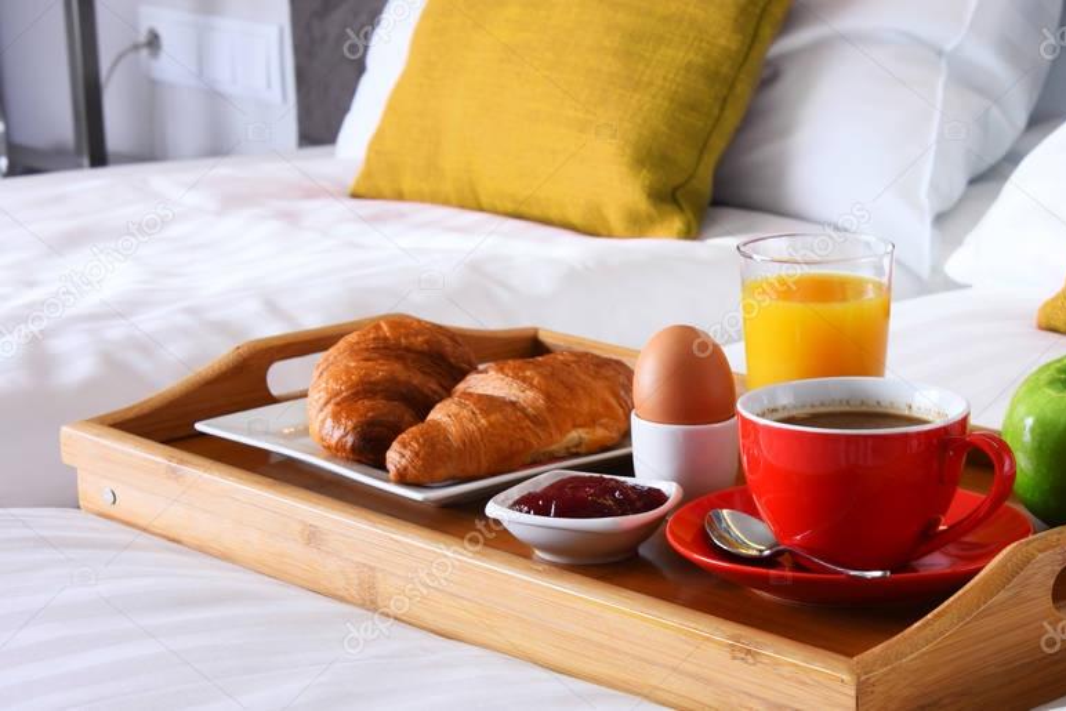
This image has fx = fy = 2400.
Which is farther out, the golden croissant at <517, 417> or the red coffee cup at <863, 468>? golden croissant
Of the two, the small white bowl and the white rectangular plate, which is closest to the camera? small white bowl
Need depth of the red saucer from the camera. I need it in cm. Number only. 98.1
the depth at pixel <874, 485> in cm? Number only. 98.4
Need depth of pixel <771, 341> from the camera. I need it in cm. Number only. 124.6
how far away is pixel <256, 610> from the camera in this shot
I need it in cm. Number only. 106.7
